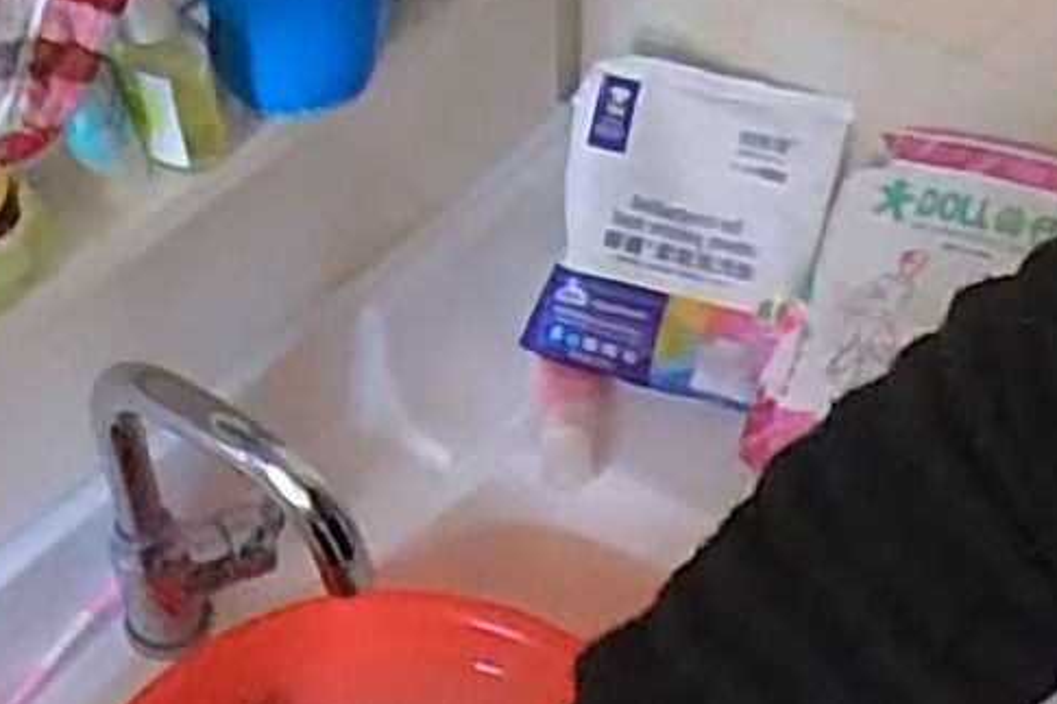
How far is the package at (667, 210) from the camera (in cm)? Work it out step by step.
Edges: (720, 72), (649, 390)
True size ≈ 18.6 cm
Size in pixels = sqrt((720 - 649)^2 + (390 - 72)^2) = 326 px
Focal length ≈ 1550 px
Depth = focal length * true size / size in pixels = 1550 * 18.6 / 326 = 88.4 cm
